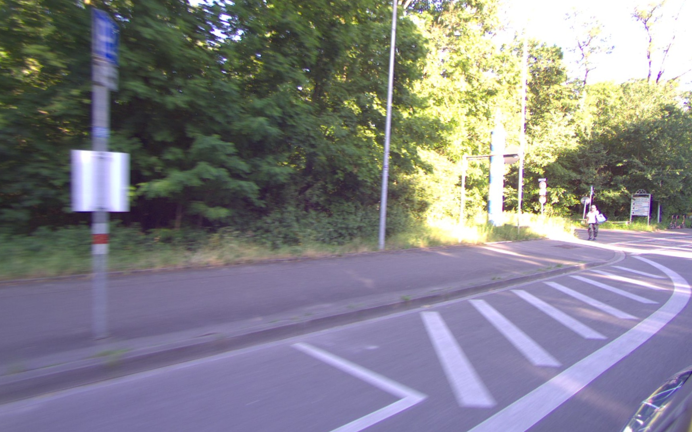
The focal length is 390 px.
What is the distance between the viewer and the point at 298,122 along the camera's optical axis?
32.3 feet

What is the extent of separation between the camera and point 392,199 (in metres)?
15.9

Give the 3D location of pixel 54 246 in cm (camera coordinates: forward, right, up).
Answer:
(651, -488, -50)

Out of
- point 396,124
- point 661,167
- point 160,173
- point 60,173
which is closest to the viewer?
point 60,173

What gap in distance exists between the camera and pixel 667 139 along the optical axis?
1115 inches

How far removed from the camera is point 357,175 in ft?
43.3

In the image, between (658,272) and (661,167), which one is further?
(661,167)

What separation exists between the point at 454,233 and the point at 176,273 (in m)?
9.73

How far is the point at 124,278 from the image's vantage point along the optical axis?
251 inches

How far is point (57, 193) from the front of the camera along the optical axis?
25.9ft

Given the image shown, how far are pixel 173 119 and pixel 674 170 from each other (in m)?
32.3

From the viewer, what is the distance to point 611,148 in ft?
118

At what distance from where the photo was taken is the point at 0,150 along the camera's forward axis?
22.6 feet

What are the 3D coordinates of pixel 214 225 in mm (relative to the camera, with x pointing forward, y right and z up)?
(10985, -3701, -256)

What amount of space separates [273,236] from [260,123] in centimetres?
351

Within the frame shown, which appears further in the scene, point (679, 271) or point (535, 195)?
point (535, 195)

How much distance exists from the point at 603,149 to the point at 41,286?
123 feet

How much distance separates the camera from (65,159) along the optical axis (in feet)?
26.3

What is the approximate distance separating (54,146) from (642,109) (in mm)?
38946

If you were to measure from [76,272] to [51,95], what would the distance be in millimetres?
3517

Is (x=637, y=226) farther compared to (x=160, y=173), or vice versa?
(x=637, y=226)

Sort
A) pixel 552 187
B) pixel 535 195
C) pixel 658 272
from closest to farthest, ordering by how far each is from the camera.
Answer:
pixel 658 272
pixel 552 187
pixel 535 195

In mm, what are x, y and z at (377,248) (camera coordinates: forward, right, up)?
(11218, 889, -877)
